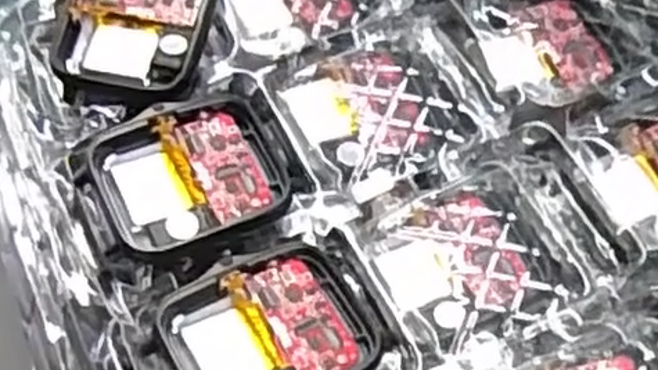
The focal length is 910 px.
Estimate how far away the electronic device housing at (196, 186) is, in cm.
21.8
